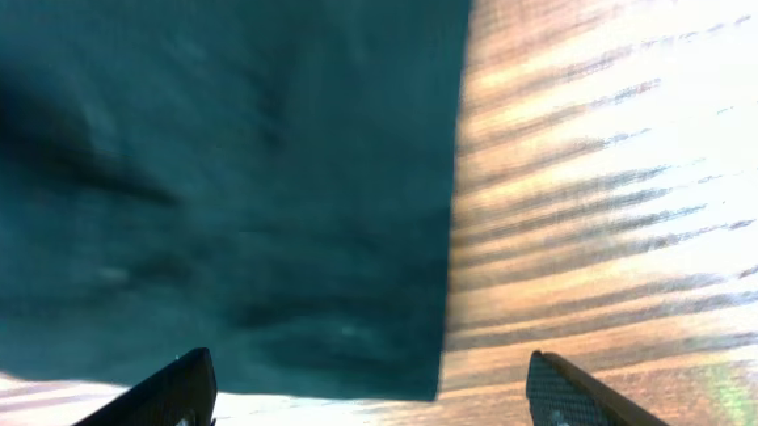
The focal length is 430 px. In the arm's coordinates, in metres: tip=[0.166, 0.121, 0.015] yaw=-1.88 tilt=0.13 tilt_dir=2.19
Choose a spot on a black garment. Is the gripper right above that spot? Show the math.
Black garment: pixel (210, 118)
Spot straight below the gripper: (387, 295)
Offset right in the picture ≈ -0.041 m
Offset up in the picture ≈ 0.049 m
Picture right, in the arm's axes = (cos(yaw), sin(yaw)) = (cos(-1.88), sin(-1.88)) = (-0.304, -0.953)
Picture up, in the arm's axes = (-sin(yaw), cos(yaw)) = (0.953, -0.304)
Move = offset right × picture right + offset up × picture up = -0.041 × (-0.304, -0.953) + 0.049 × (0.953, -0.304) = (0.059, 0.024) m
Goal = tip + move = (0.166, 0.121) + (0.059, 0.024) = (0.225, 0.145) m
Distance to move = √(0.059² + 0.024²) = 0.064 m
Lined up (within 0.02 m)? 0.064 ≥ 0.02, so no
